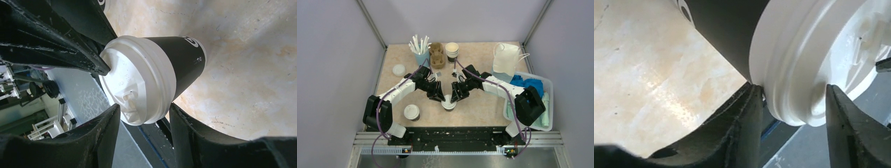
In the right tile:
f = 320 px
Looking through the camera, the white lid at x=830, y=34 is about 12 cm away.
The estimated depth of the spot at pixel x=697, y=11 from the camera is 18 cm.
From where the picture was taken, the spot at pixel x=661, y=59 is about 23 cm away.
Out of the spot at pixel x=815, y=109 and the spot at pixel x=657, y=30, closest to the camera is the spot at pixel x=815, y=109.
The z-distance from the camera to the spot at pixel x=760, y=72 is 14 cm.
